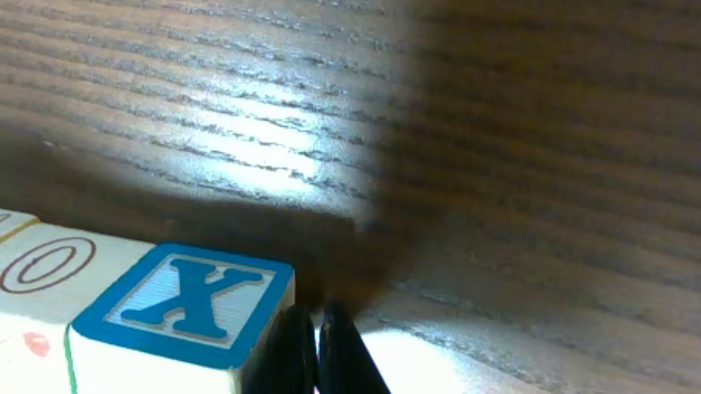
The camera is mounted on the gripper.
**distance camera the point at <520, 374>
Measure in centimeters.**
~10cm

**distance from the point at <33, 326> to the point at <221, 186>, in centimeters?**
~4cm

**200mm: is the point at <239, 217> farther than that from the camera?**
nope

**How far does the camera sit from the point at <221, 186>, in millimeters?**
~95mm

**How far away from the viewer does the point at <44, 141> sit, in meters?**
~0.10m

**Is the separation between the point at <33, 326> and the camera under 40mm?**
nope

